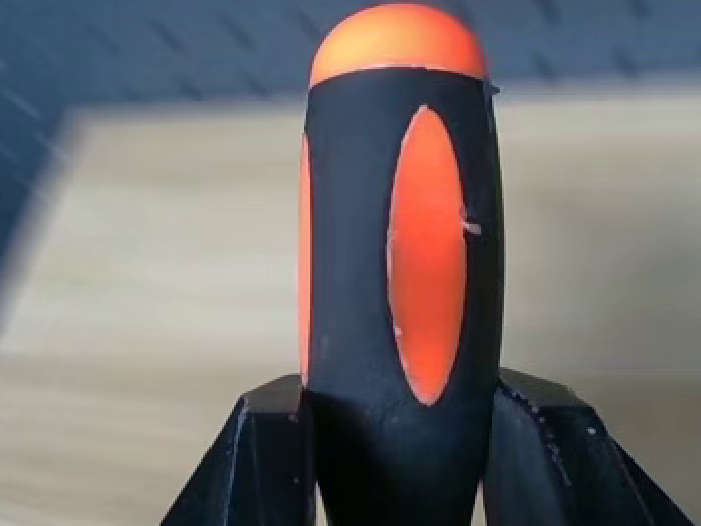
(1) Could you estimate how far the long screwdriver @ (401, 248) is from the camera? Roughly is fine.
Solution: Approximately 9cm.
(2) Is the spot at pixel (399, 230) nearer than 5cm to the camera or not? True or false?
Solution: False.
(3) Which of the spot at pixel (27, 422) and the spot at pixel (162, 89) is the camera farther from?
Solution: The spot at pixel (162, 89).
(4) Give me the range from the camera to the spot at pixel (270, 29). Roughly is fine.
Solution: Approximately 27cm.
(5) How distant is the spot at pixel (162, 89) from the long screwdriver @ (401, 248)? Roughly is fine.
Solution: Approximately 23cm.
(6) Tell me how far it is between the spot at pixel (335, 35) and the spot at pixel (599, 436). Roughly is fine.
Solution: Approximately 6cm.
